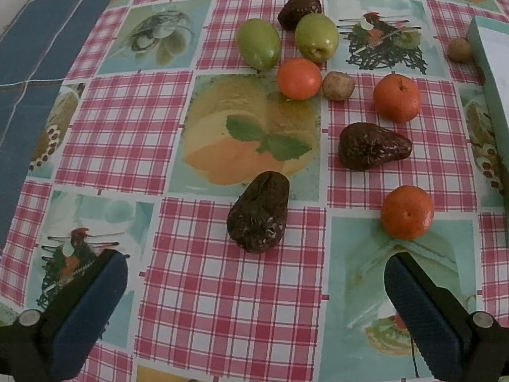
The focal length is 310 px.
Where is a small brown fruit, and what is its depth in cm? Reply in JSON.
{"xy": [338, 85], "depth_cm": 23.4}
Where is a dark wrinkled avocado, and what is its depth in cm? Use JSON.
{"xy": [257, 217], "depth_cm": 18.8}
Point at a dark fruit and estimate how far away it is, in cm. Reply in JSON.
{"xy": [299, 5], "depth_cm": 27.0}
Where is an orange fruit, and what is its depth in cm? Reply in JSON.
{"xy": [408, 210], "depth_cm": 17.8}
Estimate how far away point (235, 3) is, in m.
0.32
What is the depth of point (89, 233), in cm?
22.8
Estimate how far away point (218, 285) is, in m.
0.20
